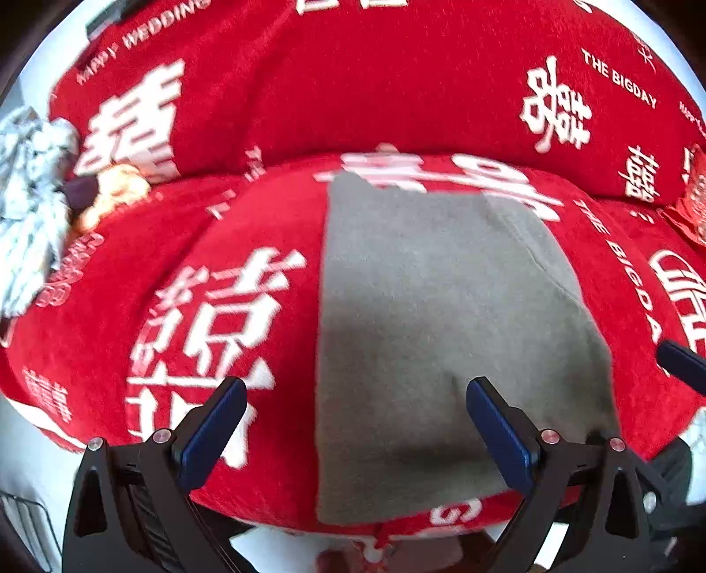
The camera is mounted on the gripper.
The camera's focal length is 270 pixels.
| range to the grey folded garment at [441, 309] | 6.1 inches |
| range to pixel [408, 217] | 8.3 inches |
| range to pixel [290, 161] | 17.9 inches |
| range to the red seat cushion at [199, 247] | 12.3 inches |
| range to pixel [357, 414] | 5.1 inches |
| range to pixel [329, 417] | 5.2 inches |
